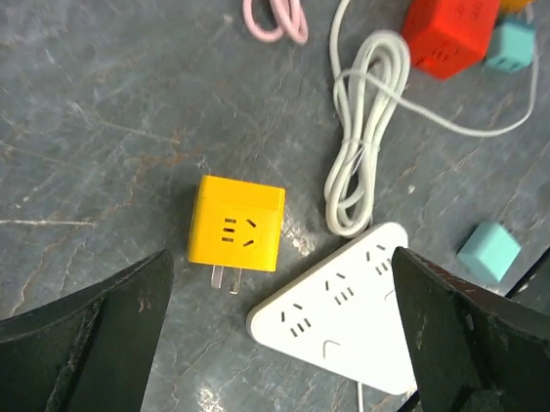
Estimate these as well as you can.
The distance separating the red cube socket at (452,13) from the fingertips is 28.5 centimeters.
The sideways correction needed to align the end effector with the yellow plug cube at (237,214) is 3.0 centimeters left.
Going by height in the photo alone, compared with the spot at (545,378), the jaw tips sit higher.
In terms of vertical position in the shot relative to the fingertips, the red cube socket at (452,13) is further up.
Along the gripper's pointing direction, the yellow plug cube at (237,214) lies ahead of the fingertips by 7.9 centimeters.
